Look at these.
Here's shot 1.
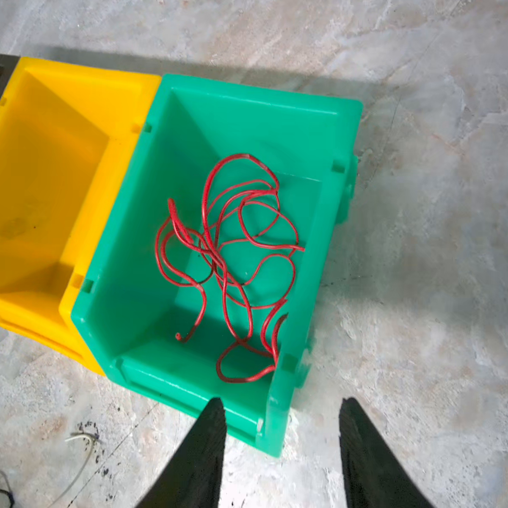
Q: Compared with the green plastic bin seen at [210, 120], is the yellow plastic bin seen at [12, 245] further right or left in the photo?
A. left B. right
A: A. left
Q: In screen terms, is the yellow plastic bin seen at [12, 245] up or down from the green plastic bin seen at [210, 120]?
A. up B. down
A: B. down
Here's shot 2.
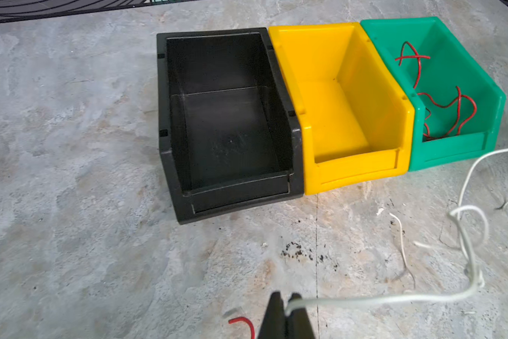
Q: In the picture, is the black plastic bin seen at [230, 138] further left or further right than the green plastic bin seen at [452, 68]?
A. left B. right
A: A. left
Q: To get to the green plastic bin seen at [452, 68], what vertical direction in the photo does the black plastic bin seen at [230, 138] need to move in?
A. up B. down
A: A. up
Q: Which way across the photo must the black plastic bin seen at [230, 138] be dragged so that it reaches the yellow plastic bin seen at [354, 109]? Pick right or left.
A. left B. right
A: B. right
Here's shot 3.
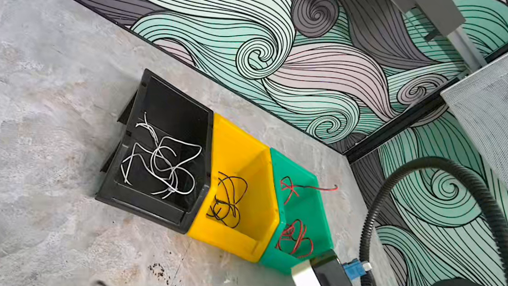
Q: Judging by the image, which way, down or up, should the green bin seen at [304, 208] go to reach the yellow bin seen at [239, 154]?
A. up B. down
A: A. up
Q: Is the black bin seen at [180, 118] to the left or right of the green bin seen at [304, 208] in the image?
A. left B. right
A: A. left
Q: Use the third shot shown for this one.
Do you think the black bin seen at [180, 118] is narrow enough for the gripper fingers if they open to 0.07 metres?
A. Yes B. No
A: B. No
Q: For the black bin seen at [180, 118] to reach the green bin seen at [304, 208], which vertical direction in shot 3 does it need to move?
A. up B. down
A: B. down
